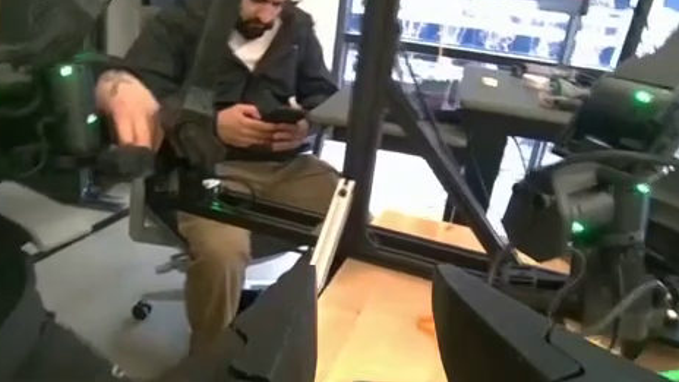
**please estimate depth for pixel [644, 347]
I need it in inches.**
20.2

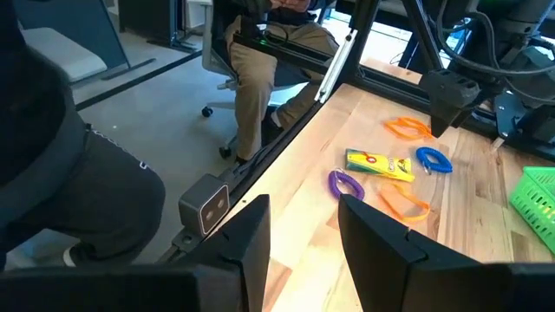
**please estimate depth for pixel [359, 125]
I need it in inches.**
19.2

